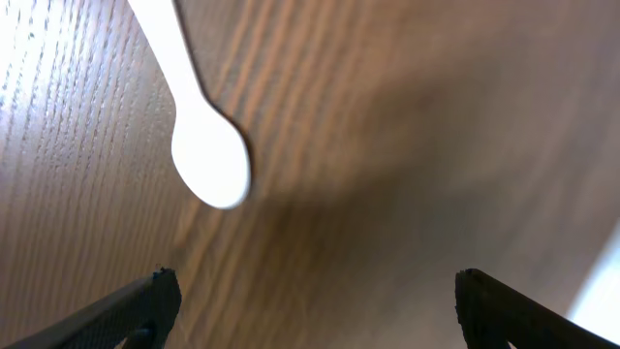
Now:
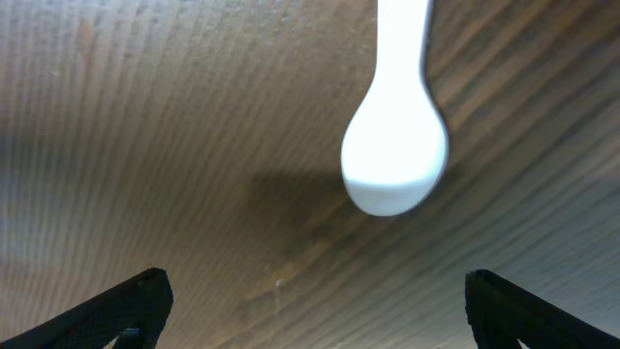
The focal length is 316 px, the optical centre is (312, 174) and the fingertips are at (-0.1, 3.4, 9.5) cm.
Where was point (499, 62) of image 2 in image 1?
[250, 81]
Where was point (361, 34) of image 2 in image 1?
[159, 86]
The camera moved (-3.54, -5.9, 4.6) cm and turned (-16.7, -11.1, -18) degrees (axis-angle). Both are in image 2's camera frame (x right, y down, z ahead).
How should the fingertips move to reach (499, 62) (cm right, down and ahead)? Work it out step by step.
Match in image 1: (250, 81)
Lens distortion: small
With the camera's turn undone = (250, 81) rotated by (16.7, 11.1, 18) degrees = (359, -36)
Parallax in x = 359 - 499 = -140 px
Pixels from centre = 359 - 312 = 47 px
Depth = (focal length × move right - pixels from centre × move ahead) / parallax = (316 × (-3.54) - 47 × 4.6) / (-140) = (-1118.64 - 216.2) / (-140) = -1334.84 / (-140) = 9.5 cm
Right of the camera = (x - centre x) × depth / focal length = (499 - 312) × 9.5 / 316 = 5.6 cm
Down from the camera = (y - centre y) × depth / focal length = (62 - 174) × 9.5 / 316 = -3.4 cm
From the fingertips = (right, down, depth) - fingertips = (5.6, -3.4, 9.5) - (-0.1, 3.4, 9.5) = (5.7, -6.8, 0.0) cm
Between the fingers? no
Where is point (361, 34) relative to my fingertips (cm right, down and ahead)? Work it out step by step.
Match in image 1: (159, 86)
Lens distortion: small
With the camera's turn undone = (159, 86) rotated by (16.7, 11.1, 18) degrees = (263, -54)
Parallax in x = 263 - 361 = -98 px
Pixels from centre = 263 - 312 = -49 px
Depth = (focal length × move right - pixels from centre × move ahead) / parallax = (316 × (-3.54) - (-49) × 4.6) / (-98) = (-1118.64 - (-225.4)) / (-98) = -893.24 / (-98) = 9.1 cm
Right of the camera = (x - centre x) × depth / focal length = (361 - 312) × 9.1 / 316 = 1.4 cm
Down from the camera = (y - centre y) × depth / focal length = (34 - 174) × 9.1 / 316 = -4.0 cm
From the fingertips = (right, down, depth) - fingertips = (1.4, -4.0, 9.1) - (-0.1, 3.4, 9.5) = (1.5, -7.4, -0.4) cm
Between the fingers? no
